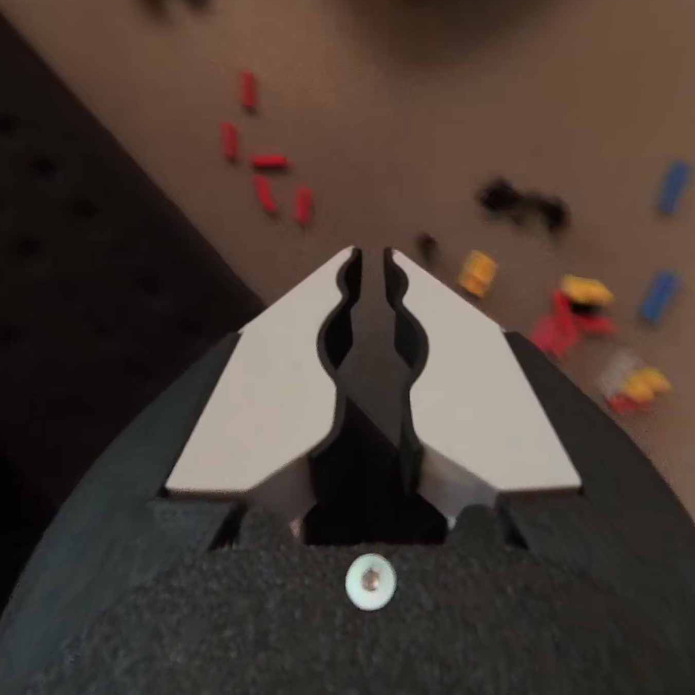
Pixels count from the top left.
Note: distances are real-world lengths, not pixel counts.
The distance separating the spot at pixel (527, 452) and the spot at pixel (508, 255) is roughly 12.8 centimeters.
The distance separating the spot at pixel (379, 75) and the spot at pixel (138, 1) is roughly 11.0 centimeters.
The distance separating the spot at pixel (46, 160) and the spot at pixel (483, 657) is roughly 20.1 centimeters.
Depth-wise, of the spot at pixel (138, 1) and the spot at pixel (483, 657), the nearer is the spot at pixel (483, 657).
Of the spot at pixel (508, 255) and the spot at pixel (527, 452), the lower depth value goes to the spot at pixel (527, 452).
